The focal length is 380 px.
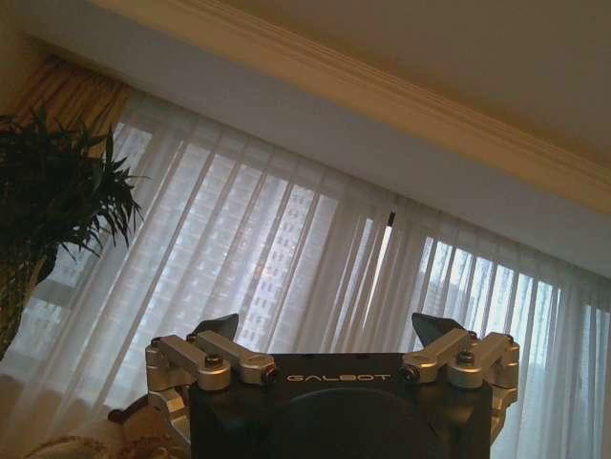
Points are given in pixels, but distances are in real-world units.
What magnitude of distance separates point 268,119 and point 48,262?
1287 mm

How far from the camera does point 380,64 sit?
68.67 inches

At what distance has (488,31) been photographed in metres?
1.429

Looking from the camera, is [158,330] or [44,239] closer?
[44,239]

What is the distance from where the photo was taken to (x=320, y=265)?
97.86 inches

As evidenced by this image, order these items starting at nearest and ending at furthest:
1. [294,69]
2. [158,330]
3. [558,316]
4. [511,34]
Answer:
[511,34], [294,69], [158,330], [558,316]

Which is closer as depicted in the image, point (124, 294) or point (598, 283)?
point (124, 294)

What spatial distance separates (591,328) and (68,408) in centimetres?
347.6

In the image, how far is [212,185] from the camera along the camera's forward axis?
8.080 ft

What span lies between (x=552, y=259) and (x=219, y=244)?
8.060 feet

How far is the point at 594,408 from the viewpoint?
2.590 meters

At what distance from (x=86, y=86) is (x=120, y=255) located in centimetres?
105.2

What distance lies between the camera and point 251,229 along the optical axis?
2.446 meters

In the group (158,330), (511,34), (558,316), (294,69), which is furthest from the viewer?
(558,316)

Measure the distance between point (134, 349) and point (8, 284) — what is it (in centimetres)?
85.2

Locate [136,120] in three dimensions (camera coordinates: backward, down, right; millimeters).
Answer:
(-2467, -732, -1127)

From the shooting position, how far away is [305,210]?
2551mm

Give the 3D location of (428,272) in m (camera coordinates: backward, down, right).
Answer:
(-2.643, 0.281, 0.853)

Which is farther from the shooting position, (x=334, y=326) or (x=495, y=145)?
(x=334, y=326)

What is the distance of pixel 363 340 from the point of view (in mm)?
2428

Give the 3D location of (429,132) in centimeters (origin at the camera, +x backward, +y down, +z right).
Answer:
(-180.3, -47.9, 58.7)

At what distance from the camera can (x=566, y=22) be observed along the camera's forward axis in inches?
51.65

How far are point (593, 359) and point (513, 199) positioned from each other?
1.570 meters
